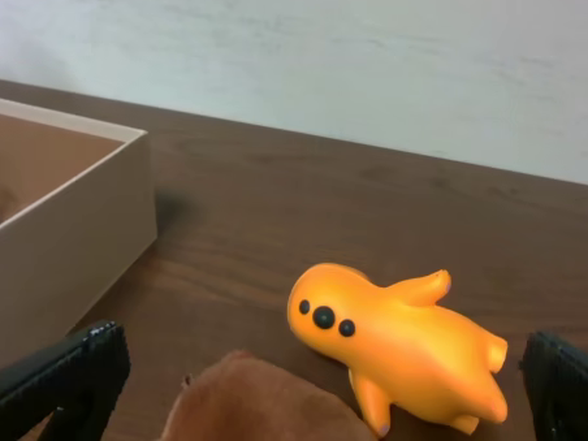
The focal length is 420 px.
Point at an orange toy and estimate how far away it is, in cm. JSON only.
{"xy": [419, 354], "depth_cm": 23.6}
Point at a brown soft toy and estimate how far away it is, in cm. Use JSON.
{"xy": [245, 402], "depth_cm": 19.3}
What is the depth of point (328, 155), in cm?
57.1
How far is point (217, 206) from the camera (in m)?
0.44
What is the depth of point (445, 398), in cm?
23.3
